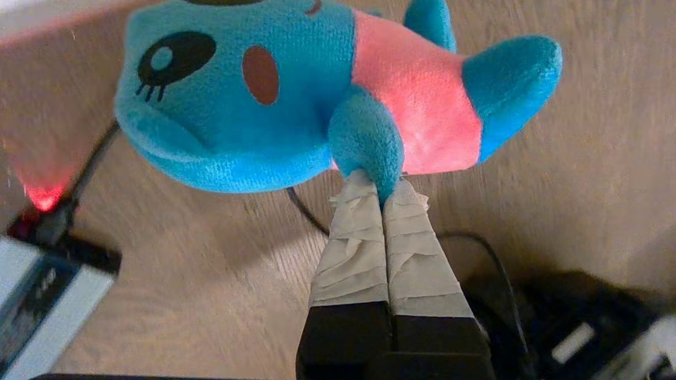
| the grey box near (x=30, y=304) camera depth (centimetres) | 36 |
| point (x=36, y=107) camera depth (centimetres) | 35 |
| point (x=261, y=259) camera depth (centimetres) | 50 |
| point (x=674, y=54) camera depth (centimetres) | 72 |
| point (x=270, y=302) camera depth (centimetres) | 53 |
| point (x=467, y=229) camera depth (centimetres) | 64 |
